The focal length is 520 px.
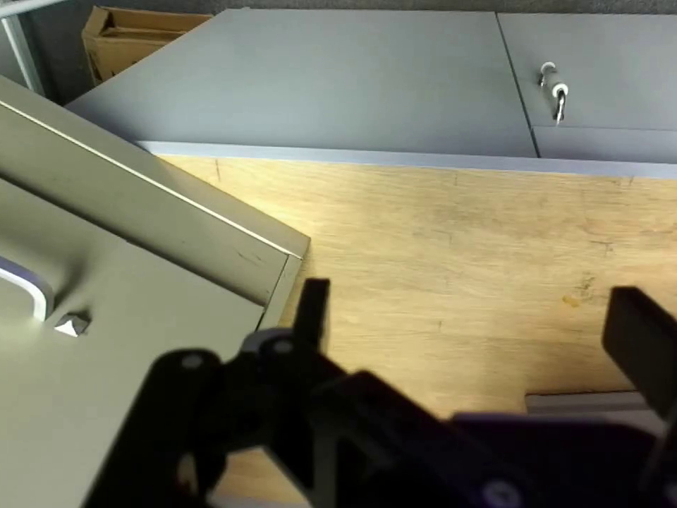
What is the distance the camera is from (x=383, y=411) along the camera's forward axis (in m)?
0.09

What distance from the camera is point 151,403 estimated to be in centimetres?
10.0

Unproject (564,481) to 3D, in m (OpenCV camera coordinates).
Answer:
(0.035, 0.036, 0.079)

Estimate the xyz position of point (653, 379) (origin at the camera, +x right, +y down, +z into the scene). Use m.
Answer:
(0.081, 0.032, 0.129)

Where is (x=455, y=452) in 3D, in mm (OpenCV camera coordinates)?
(17, 29, 75)

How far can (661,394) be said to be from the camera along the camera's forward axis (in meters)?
0.13

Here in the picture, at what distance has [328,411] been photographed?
0.09m

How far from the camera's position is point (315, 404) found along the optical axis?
3.65 inches

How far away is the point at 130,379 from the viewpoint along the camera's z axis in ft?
1.10

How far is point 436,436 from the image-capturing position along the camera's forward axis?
0.08 m

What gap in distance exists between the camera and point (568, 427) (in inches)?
3.63

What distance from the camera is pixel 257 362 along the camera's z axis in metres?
0.12
